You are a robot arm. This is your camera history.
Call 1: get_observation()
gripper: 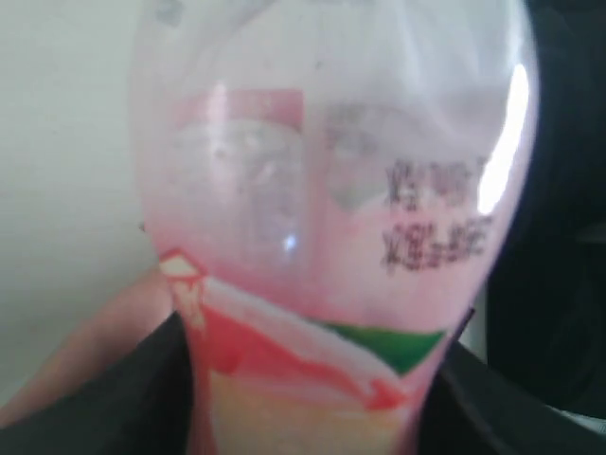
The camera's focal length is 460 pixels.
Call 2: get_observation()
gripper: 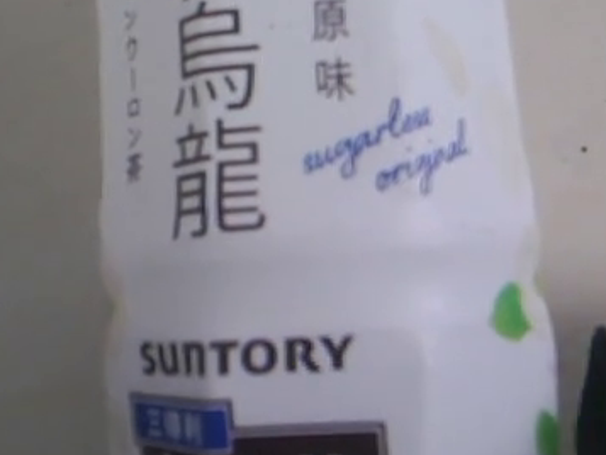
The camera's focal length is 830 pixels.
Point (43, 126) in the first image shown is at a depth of 20.7cm.
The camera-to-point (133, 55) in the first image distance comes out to 23.3cm.
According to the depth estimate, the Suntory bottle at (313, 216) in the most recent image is 9.7cm from the camera.
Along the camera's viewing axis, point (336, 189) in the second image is 9.7cm out.
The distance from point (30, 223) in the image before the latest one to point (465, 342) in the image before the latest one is 38.9cm.
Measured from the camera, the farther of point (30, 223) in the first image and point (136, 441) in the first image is point (30, 223) in the first image.
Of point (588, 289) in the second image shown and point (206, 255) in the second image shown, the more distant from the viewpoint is point (588, 289) in the second image shown.
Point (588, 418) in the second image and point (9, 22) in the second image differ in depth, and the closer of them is point (588, 418) in the second image.
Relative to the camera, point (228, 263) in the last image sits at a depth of 9.8cm.
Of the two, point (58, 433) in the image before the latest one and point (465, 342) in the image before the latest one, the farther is point (465, 342) in the image before the latest one.
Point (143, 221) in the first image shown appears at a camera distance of 23.7cm.
